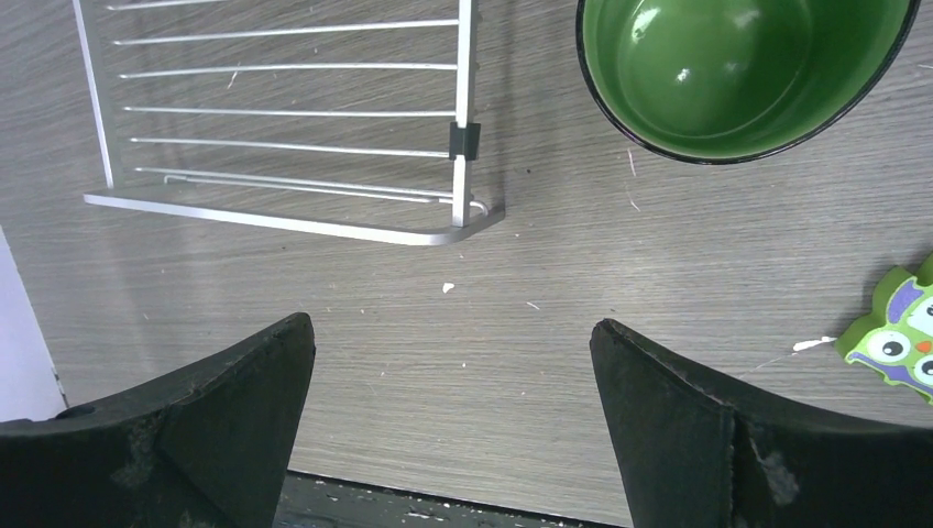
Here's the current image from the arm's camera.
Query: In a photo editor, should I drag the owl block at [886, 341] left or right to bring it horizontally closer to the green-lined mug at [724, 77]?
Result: left
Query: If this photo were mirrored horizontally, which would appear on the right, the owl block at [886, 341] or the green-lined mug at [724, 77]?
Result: the green-lined mug
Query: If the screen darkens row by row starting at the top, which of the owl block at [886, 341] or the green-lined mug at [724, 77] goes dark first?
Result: the green-lined mug
